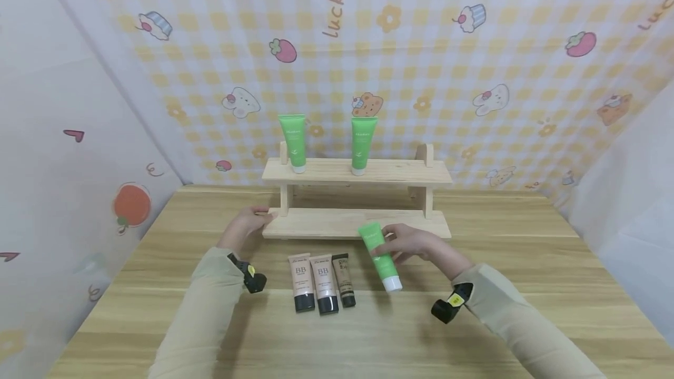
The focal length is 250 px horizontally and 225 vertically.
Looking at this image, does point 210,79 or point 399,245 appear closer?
point 399,245

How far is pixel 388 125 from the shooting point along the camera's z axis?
0.547 meters

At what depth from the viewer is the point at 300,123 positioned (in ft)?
1.391

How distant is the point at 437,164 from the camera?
536mm

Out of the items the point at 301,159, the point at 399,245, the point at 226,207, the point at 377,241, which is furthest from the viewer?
the point at 226,207

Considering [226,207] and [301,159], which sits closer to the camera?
[301,159]

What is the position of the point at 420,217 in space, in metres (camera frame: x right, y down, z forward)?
(0.177, 0.068, 0.542)

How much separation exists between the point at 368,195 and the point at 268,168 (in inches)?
10.32

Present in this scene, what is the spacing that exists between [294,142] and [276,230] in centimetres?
20.4

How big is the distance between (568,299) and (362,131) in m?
0.506

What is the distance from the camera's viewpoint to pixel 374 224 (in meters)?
0.461

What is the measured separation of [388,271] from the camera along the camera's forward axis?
1.322 feet

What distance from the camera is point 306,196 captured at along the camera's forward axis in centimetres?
63.4

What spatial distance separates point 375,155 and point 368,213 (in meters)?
0.161

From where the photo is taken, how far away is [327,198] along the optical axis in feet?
2.064

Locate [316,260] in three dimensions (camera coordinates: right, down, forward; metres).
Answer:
(-0.049, 0.159, 0.497)

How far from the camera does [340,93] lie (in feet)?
1.595

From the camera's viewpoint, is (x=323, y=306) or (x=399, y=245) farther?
(x=323, y=306)

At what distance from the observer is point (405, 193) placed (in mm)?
656

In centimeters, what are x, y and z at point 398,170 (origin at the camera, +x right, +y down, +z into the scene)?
(12.5, -4.6, 52.7)

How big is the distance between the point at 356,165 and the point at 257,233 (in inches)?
11.20

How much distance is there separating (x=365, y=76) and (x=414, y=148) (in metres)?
0.226

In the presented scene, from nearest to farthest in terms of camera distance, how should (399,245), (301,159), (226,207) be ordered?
(399,245) → (301,159) → (226,207)
